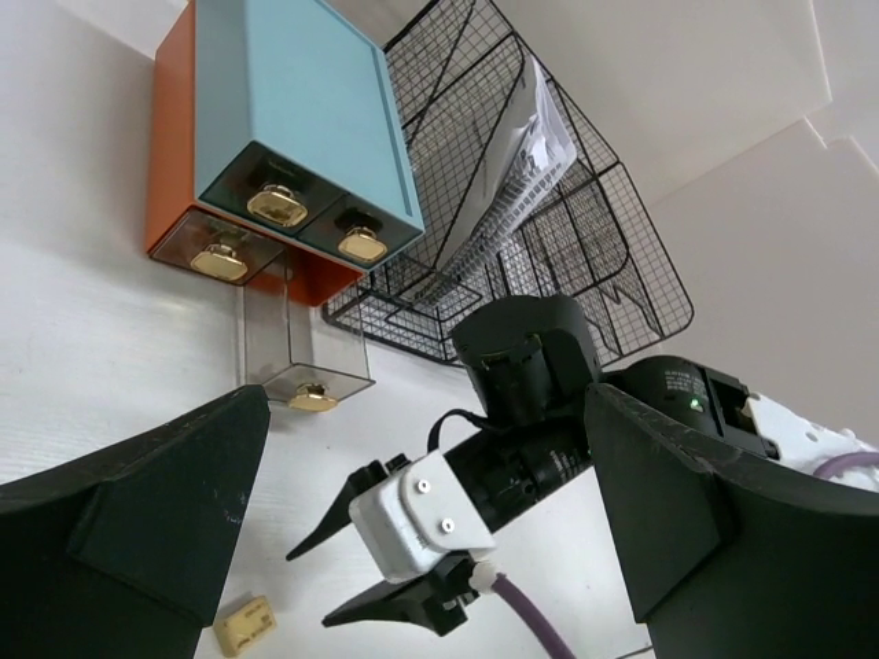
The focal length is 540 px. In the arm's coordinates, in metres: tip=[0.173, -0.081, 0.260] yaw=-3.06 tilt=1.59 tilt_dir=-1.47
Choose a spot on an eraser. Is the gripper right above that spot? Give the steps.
Eraser: pixel (245, 625)
Spot straight below the gripper: (67, 583)
Error right in the image: about 0.102 m
Error up in the image: about -0.005 m
Image right, in the arm's axes = (cos(yaw), sin(yaw)) = (cos(-3.06), sin(-3.06)) = (-0.997, -0.082)
Image up, in the arm's axes = (-sin(yaw), cos(yaw)) = (0.082, -0.997)
Move = error right * image right + error up * image up = 0.102 * (-0.997, -0.082) + (-0.005) * (0.082, -0.997) = (-0.102, -0.003) m
Target = tip + move = (0.173, -0.081) + (-0.102, -0.003) = (0.071, -0.084) m
Distance to move = sqrt((-0.102)^2 + (-0.003)^2) = 0.102 m
Lined up (within 0.02 m)? 0.102 >= 0.02, so no
